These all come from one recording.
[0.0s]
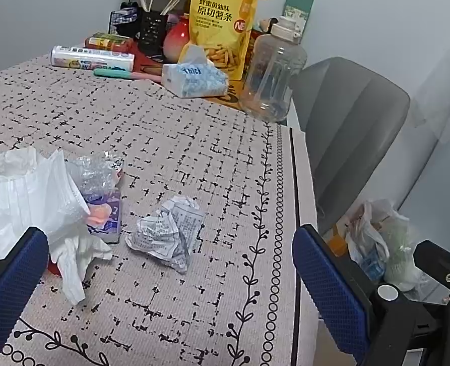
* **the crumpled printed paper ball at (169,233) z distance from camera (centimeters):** 27.5
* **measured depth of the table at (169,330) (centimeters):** 25.3
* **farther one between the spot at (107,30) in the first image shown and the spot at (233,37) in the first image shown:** spot at (107,30) in the first image shown
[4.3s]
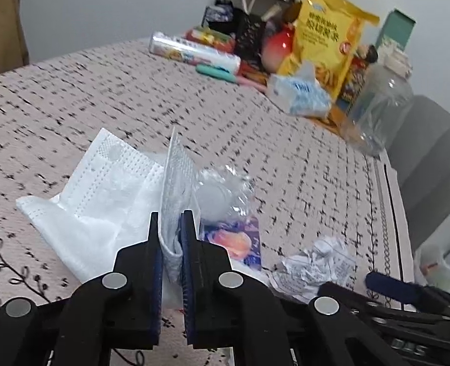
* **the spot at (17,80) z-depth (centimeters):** 37.1
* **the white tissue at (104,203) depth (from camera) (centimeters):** 16.0
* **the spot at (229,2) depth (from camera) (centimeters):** 95.7
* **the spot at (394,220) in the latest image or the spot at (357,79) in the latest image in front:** spot at (394,220) in the latest image
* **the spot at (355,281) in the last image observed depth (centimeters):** 33.0
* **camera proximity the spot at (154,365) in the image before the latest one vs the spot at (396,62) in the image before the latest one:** spot at (154,365) in the image before the latest one
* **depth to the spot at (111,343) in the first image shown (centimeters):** 22.3
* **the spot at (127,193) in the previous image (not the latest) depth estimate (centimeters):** 37.3
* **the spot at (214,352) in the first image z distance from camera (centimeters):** 24.8
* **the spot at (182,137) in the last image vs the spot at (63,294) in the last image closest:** spot at (63,294) in the last image
